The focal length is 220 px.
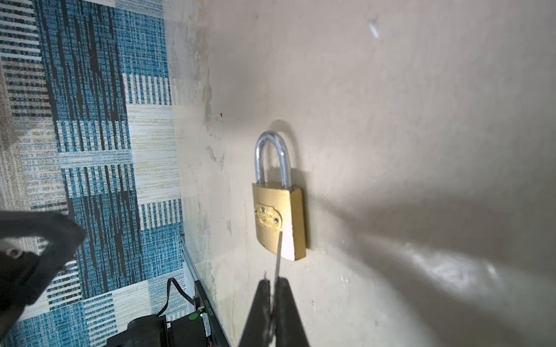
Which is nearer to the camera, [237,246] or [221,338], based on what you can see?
[237,246]

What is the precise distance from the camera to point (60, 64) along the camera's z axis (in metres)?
0.470

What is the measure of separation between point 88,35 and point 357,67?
2.213ft

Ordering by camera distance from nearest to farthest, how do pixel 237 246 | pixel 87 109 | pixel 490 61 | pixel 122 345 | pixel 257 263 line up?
pixel 490 61, pixel 257 263, pixel 237 246, pixel 122 345, pixel 87 109

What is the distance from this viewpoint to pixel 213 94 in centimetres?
25.2

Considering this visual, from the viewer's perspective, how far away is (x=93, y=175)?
52.8 cm

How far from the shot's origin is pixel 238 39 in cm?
18.0

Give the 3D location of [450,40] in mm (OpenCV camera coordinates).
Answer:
(51, -37, 65)

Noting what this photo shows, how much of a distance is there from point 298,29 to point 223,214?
0.691 ft

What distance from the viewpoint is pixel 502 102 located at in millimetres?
57

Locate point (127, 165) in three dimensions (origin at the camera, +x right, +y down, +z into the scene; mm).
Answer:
(-400, -20, 563)

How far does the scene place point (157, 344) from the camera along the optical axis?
1.080 ft

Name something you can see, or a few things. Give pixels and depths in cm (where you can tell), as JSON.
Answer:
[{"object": "brass padlock", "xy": [276, 220], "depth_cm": 13.0}, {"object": "small silver key", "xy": [278, 257]}]

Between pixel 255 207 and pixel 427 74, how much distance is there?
11.7cm

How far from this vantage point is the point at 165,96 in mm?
590

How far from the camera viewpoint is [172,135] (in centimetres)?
61.3

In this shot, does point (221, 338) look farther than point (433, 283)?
Yes

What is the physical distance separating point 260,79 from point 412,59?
10.8 centimetres
